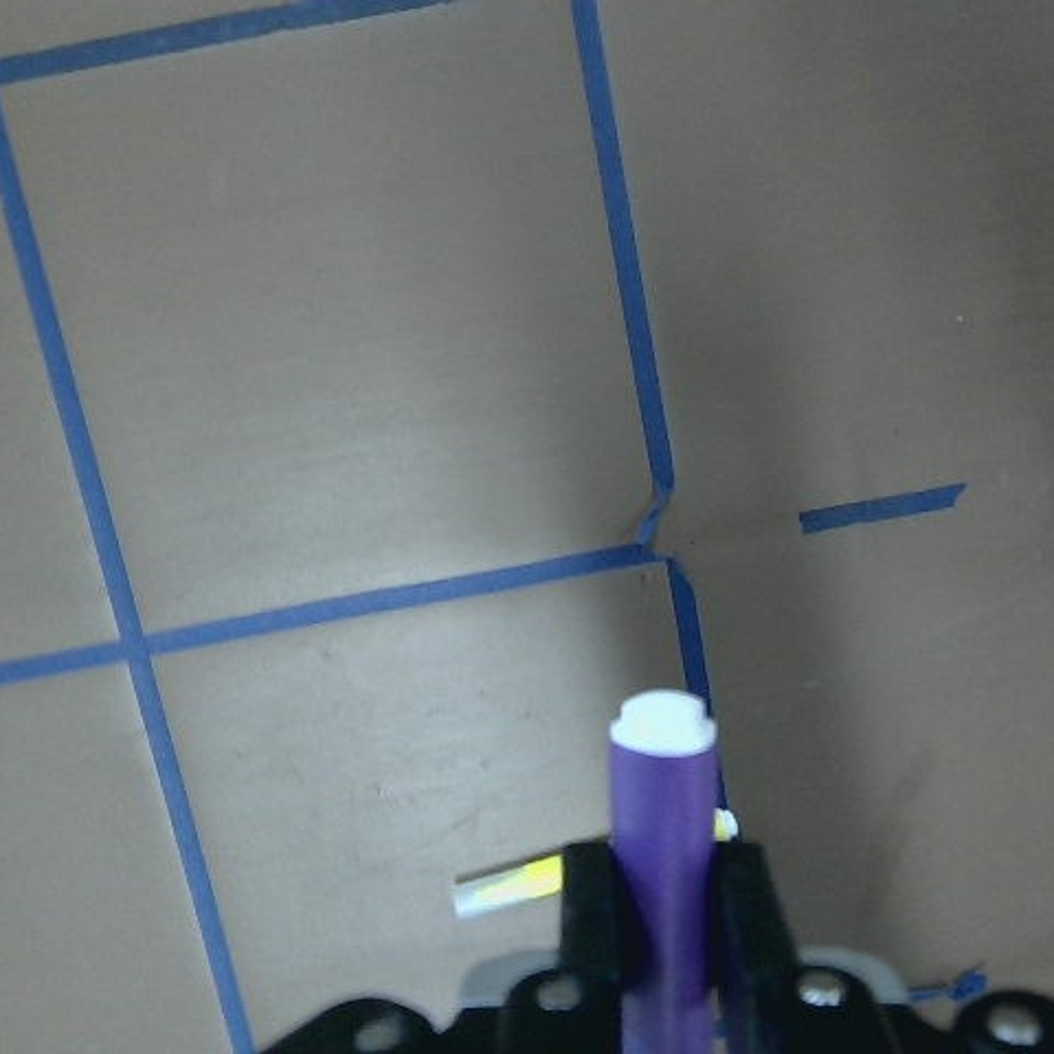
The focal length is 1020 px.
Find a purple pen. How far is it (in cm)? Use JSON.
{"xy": [664, 734], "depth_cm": 14.4}
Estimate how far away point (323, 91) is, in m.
0.41
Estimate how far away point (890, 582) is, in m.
0.45
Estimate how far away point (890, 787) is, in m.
0.47
